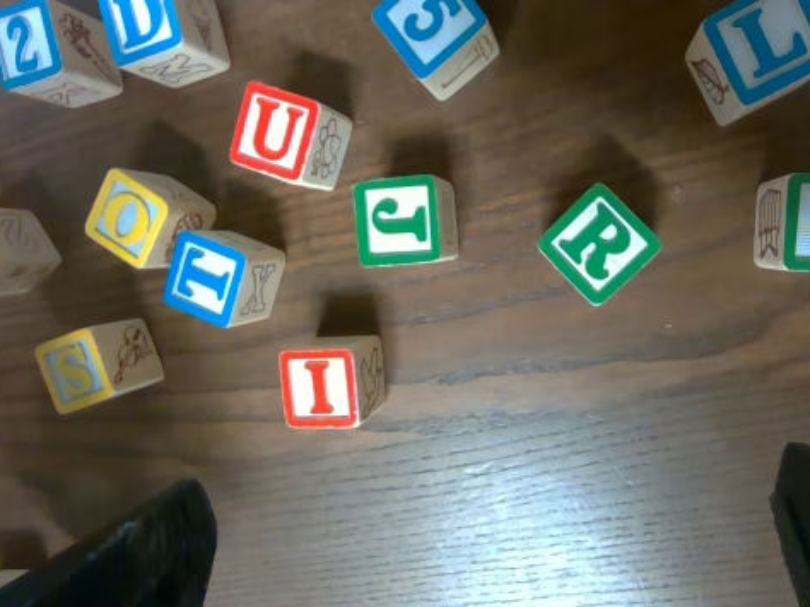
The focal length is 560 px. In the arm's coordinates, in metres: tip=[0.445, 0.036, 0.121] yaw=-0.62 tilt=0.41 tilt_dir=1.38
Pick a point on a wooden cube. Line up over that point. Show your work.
Wooden cube: pixel (334, 373)
Going straight down, the gripper lands at: (533, 376)
Gap right in the picture ≈ -0.070 m
Gap up in the picture ≈ 0.004 m
Picture right, in the arm's axes = (cos(yaw), sin(yaw)) = (cos(-0.62), sin(-0.62)) = (0.814, -0.581)
Picture up, in the arm's axes = (-sin(yaw), cos(yaw)) = (0.581, 0.814)
Move = gap right · picture right + gap up · picture up = -0.070 · (0.814, -0.581) + 0.004 · (0.581, 0.814) = (-0.055, 0.044) m
Target = tip + move = (0.445, 0.036) + (-0.055, 0.044) = (0.390, 0.080) m
Length of the move = √((-0.055)² + 0.044²) = 0.070 m
Lined up before the move (within 0.02 m)? 0.070 ≥ 0.02, so no
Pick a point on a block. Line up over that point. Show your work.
Block: pixel (763, 48)
Going straight down, the gripper lands at: (533, 376)
Gap right in the picture ≈ 0.072 m
Gap up in the picture ≈ 0.109 m
Picture right, in the arm's axes = (cos(yaw), sin(yaw)) = (cos(-0.62), sin(-0.62)) = (0.814, -0.581)
Picture up, in the arm's axes = (-sin(yaw), cos(yaw)) = (0.581, 0.814)
Move = gap right · picture right + gap up · picture up = 0.072 · (0.814, -0.581) + 0.109 · (0.581, 0.814) = (0.122, 0.047) m
Target = tip + move = (0.445, 0.036) + (0.122, 0.047) = (0.567, 0.083) m
Length of the move = √(0.122² + 0.047²) = 0.131 m
Lined up before the move (within 0.02 m)? 0.131 ≥ 0.02, so no
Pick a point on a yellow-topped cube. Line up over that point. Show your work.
Yellow-topped cube: pixel (147, 207)
Going straight down, the gripper lands at: (533, 376)
Gap right in the picture ≈ -0.145 m
Gap up in the picture ≈ 0.065 m
Picture right, in the arm's axes = (cos(yaw), sin(yaw)) = (cos(-0.62), sin(-0.62)) = (0.814, -0.581)
Picture up, in the arm's axes = (-sin(yaw), cos(yaw)) = (0.581, 0.814)
Move = gap right · picture right + gap up · picture up = -0.145 · (0.814, -0.581) + 0.065 · (0.581, 0.814) = (-0.080, 0.137) m
Target = tip + move = (0.445, 0.036) + (-0.080, 0.137) = (0.365, 0.173) m
Length of the move = √((-0.080)² + 0.137²) = 0.159 m
Lined up before the move (within 0.02 m)? 0.159 ≥ 0.02, so no
